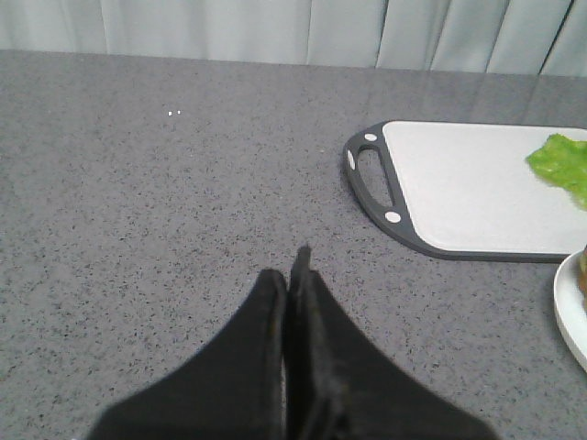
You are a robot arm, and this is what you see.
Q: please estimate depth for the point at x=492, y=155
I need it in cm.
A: Estimated at 53.2 cm.
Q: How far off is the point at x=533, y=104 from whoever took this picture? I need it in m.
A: Maybe 0.654 m.
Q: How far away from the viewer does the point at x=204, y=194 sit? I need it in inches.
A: It's about 18.0 in away.
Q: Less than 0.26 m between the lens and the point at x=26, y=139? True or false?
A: False.
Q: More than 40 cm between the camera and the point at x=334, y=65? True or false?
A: True.
